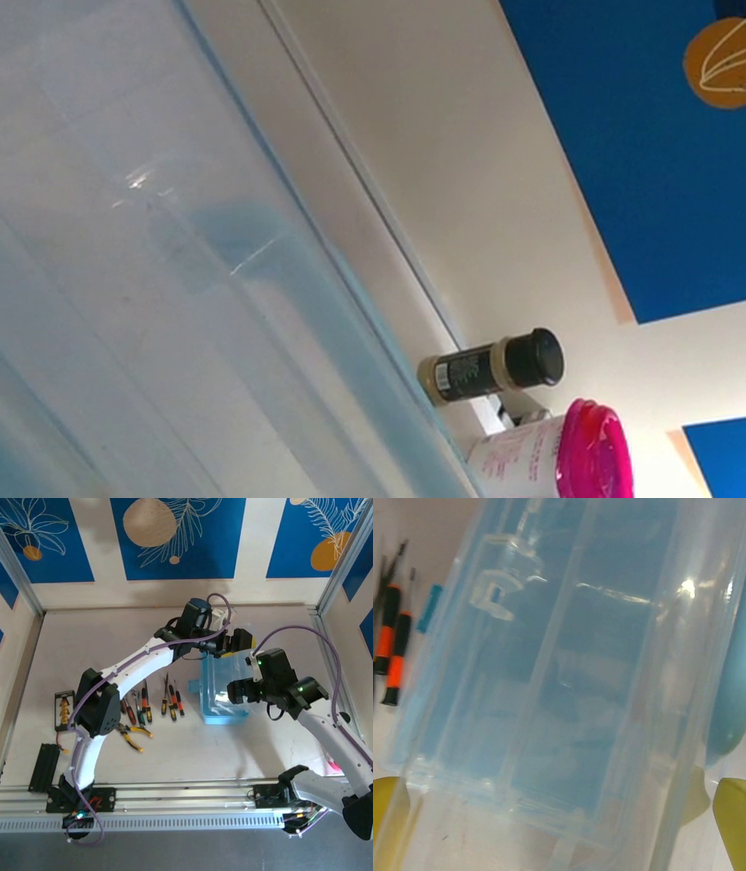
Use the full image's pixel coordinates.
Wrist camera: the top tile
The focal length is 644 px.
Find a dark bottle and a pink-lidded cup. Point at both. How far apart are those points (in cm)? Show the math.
Dark bottle: pixel (491, 366), depth ≈ 45.6 cm
Pink-lidded cup: pixel (544, 464), depth ≈ 46.4 cm
Offset in the image plane ≈ 8.2 cm
Depth offset = 46.4 - 45.6 = 0.8 cm
Straight-line distance = sqrt(offset in the image plane^2 + depth offset^2) = sqrt(8.2^2 + 0.8^2) = 8.2 cm
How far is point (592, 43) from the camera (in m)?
0.47
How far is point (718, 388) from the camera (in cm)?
59.2
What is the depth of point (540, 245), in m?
0.57
